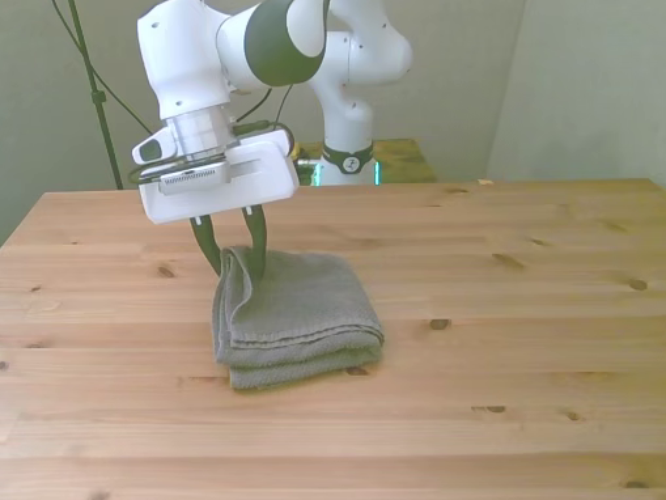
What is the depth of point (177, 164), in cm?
63.1
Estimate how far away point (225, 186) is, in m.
0.63
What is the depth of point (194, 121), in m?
0.59
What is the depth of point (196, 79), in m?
0.58
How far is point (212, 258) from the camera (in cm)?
67.4
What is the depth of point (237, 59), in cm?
60.1
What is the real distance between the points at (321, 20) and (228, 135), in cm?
16.8
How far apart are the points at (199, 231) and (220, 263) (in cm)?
5.5
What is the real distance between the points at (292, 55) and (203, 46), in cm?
10.2
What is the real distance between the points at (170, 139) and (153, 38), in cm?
11.1
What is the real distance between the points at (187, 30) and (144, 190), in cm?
20.1
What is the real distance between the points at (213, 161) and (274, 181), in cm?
7.5
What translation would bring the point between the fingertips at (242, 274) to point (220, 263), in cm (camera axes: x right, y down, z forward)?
-3.0, -1.3, 0.6
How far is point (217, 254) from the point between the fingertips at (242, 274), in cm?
4.2
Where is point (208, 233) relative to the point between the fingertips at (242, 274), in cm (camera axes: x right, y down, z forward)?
-4.3, -5.4, -1.4
